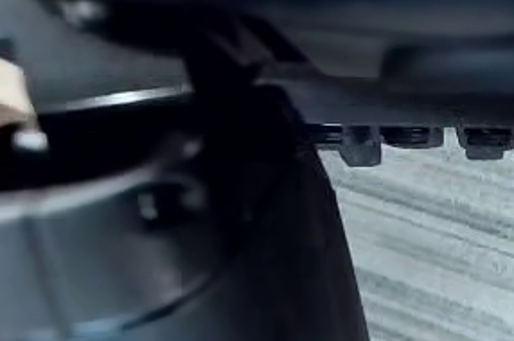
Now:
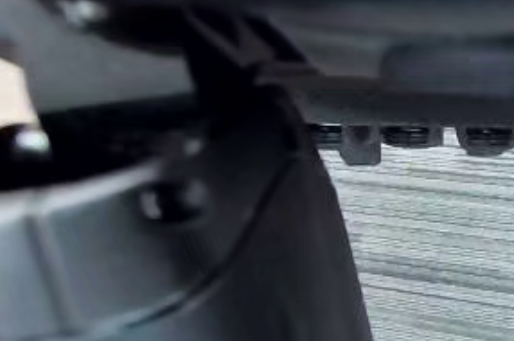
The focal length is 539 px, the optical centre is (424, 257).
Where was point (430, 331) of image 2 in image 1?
[390, 244]
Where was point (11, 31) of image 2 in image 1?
on the gripper
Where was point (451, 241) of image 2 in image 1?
[427, 163]
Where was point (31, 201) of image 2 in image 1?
on the gripper
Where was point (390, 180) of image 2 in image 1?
hidden
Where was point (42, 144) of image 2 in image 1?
on the gripper
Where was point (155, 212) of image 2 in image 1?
on the gripper
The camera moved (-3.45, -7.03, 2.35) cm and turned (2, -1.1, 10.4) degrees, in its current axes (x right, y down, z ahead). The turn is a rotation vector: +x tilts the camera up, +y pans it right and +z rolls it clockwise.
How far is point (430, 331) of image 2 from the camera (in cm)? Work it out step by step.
Match in image 1: (390, 244)
Lens distortion: small
With the camera's turn undone = (390, 244) rotated by (-2, 1.1, -10.4) degrees = (400, 268)
Parallax in y = 268 − 331 = -63 px
Pixels from centre = 268 − 257 = 11 px
Depth = (focal length × move down − pixels from centre × move ahead) ÷ parallax = (539 × (-7.03) − 11 × 2.35) ÷ (-63) = (-3789.17 − 25.85) ÷ (-63) = -3815.02 ÷ (-63) = 60.6 cm
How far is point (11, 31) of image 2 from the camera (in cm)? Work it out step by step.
Match in image 1: it moves with the camera, so can't triangulate
Estimated depth ≈ 5.0 cm
